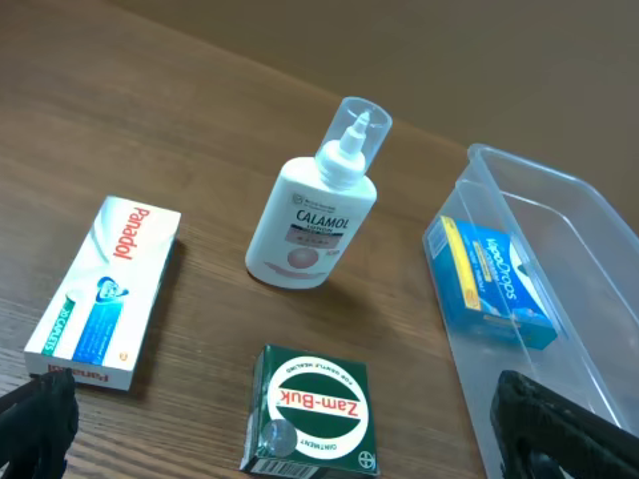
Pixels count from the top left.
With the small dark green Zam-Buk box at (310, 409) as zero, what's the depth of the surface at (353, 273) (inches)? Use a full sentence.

Compared with the small dark green Zam-Buk box at (310, 409), the surface at (353, 273) is farther from the lens by 4.9 in.

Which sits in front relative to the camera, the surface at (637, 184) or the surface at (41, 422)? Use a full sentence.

From the camera's viewpoint, the closer of the surface at (637, 184) and the surface at (41, 422) is the surface at (41, 422).

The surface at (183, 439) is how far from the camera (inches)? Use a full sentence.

Measured from the camera, the surface at (183, 439) is 8.4 in away.

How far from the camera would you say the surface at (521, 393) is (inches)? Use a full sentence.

The surface at (521, 393) appears at a camera distance of 3.5 in.

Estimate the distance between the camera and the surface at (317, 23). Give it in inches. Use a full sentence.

Along the camera's viewing axis, the surface at (317, 23) is 21.3 in out.

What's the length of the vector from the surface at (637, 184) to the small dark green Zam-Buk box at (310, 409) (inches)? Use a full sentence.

The estimated distance from the small dark green Zam-Buk box at (310, 409) to the surface at (637, 184) is 24.7 in.

